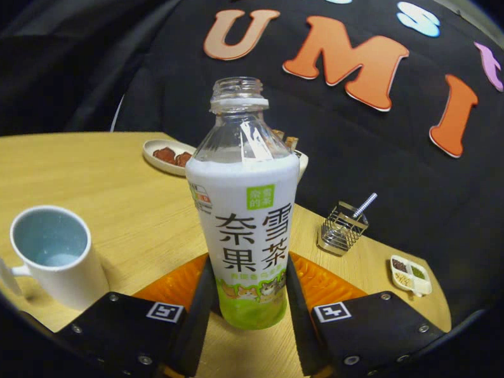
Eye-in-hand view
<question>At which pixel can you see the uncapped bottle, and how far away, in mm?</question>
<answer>(246, 219), 88mm</answer>
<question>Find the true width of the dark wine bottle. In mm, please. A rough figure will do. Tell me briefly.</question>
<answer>I can't answer that: there isn't a dark wine bottle in the photo.</answer>
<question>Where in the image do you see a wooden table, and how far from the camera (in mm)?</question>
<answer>(119, 194), 278mm</answer>
